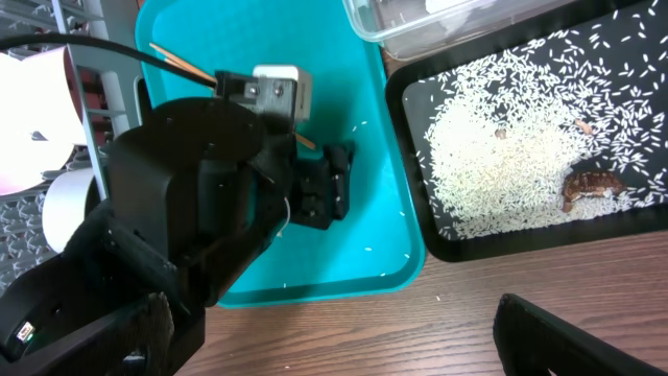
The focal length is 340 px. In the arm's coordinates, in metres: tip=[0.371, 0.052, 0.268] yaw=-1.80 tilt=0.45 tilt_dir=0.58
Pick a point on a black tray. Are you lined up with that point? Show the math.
Black tray: pixel (637, 220)
Where the gripper would land: (417, 190)
Error right in the picture ~ 0.179 m
Error up in the picture ~ -0.015 m
Picture right, in the arm's axes = (cos(yaw), sin(yaw)) = (cos(-1.80), sin(-1.80)) = (-0.227, -0.974)
Picture up, in the arm's axes = (-sin(yaw), cos(yaw)) = (0.974, -0.227)
Move = error right * picture right + error up * picture up = 0.179 * (-0.227, -0.974) + (-0.015) * (0.974, -0.227) = (-0.055, -0.171) m
Target = tip + move = (0.371, 0.052) + (-0.055, -0.171) = (0.316, -0.119) m
Length of the move = sqrt((-0.055)**2 + (-0.171)**2) = 0.180 m
Lined up (within 0.02 m)? 0.180 >= 0.02, so no
